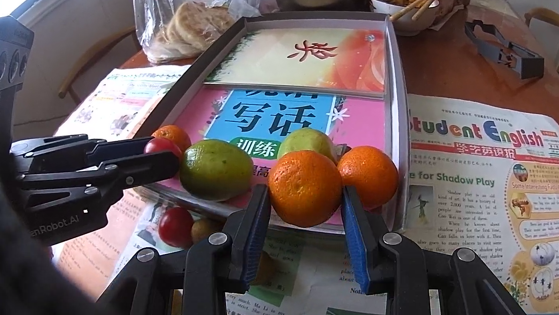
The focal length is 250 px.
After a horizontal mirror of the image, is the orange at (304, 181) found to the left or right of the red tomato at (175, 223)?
left

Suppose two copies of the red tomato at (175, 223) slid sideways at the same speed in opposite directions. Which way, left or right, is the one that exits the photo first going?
left

